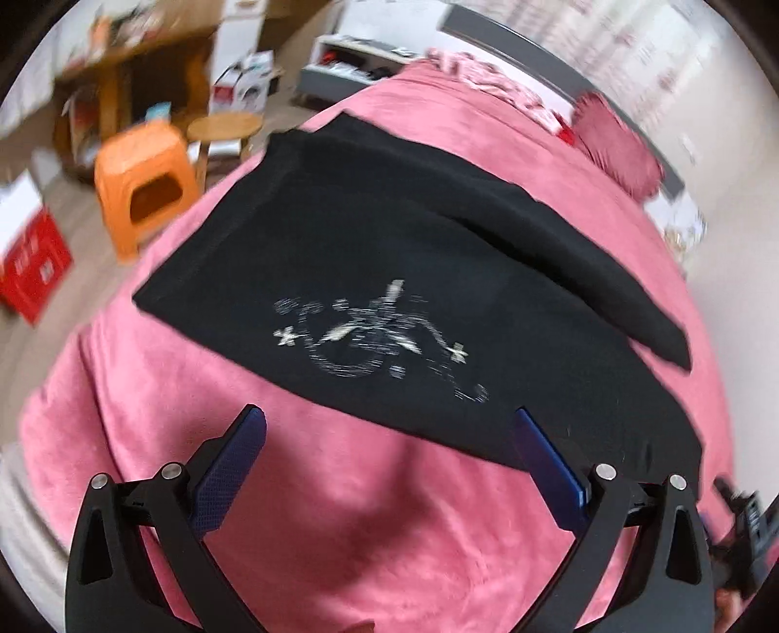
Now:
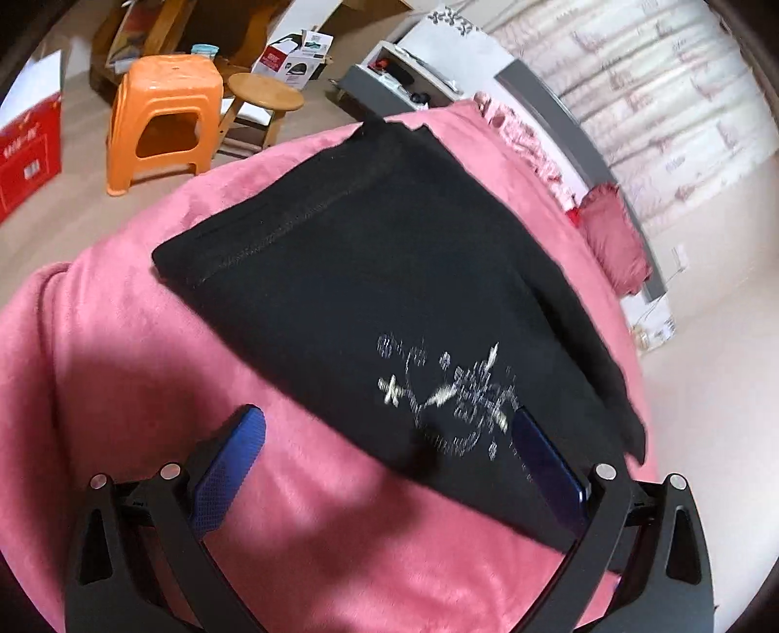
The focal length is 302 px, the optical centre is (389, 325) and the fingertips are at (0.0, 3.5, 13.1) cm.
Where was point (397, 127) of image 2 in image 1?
[291, 135]
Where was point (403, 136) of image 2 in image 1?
[297, 141]
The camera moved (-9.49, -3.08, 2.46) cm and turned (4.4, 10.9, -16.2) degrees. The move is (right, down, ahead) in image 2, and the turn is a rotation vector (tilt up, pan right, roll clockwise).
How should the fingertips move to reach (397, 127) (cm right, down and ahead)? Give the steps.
In image 1: (291, 135)
Lens distortion: too large to triangulate
Depth: about 21.6 cm
Right of the camera: about 0.6 cm
Down from the camera: about -16.9 cm
Offset = (right, down, depth) - fingertips = (0.6, -16.9, 21.6) - (0.0, 3.5, 13.1) = (0.6, -20.4, 8.5) cm
Between the fingers? no
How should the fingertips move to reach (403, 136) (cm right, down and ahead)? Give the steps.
In image 1: (297, 141)
Lens distortion: too large to triangulate
Depth: about 21.6 cm
Right of the camera: about 1.2 cm
Down from the camera: about -15.8 cm
Offset = (right, down, depth) - fingertips = (1.2, -15.8, 21.6) - (0.0, 3.5, 13.1) = (1.2, -19.3, 8.5) cm
Between the fingers? no
